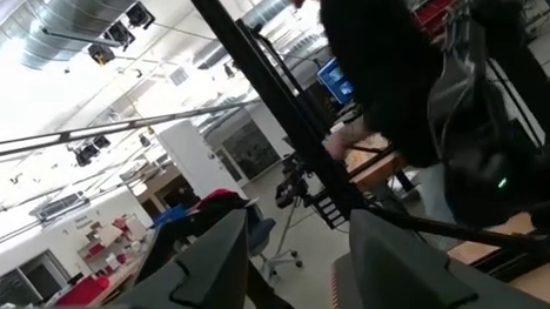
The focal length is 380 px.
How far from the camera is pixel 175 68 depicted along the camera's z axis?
479.3 cm

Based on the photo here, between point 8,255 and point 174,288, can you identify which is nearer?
point 174,288

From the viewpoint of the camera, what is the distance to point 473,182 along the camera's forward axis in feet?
1.331

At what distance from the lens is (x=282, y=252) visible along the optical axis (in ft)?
13.866

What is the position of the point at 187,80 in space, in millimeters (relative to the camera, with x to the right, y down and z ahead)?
(-1111, -936, 4825)

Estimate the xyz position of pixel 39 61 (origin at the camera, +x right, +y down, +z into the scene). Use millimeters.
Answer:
(-1646, -648, 2625)

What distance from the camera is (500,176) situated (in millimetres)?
393

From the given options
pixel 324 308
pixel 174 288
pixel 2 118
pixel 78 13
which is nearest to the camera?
pixel 174 288

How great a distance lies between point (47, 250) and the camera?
4.811m

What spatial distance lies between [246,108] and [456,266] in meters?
5.067

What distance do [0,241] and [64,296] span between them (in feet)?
7.217

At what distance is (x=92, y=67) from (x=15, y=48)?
4.365 ft

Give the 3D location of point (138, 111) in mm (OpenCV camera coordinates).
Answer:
(-1701, -539, 4704)

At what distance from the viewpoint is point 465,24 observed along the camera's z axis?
526 millimetres

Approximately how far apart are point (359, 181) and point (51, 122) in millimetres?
3222

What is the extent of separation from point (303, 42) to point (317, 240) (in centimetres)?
242.3

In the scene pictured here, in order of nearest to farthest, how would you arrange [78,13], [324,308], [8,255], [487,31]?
[487,31], [78,13], [324,308], [8,255]

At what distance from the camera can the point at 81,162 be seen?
4.921 m

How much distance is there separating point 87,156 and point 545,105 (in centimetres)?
521.1

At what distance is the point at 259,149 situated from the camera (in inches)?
200.02

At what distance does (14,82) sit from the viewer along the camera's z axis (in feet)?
9.112

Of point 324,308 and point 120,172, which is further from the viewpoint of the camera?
point 120,172
